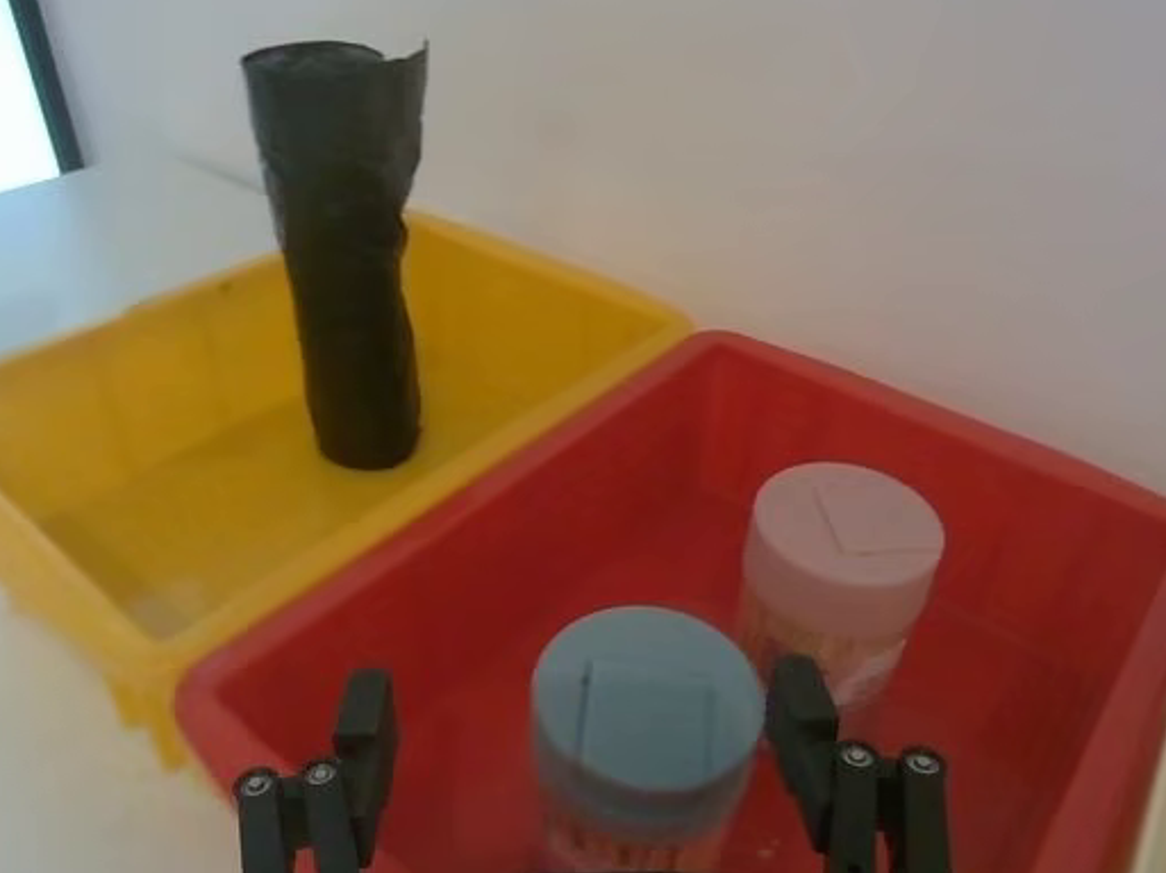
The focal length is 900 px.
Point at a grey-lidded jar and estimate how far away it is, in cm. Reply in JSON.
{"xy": [646, 726], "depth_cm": 18.6}
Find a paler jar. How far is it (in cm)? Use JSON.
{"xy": [839, 567], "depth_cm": 22.6}
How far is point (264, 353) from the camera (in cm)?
42.0
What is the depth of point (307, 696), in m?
0.244
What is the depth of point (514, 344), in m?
0.426
